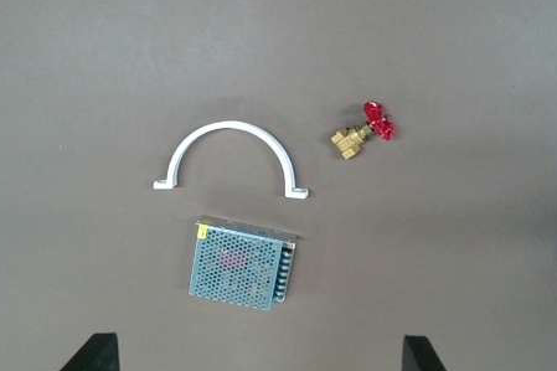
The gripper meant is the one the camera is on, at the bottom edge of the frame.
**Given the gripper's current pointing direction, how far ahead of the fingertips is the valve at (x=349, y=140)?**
43.4cm

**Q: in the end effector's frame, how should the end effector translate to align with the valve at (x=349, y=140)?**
8.1cm to the right, 7.3cm up

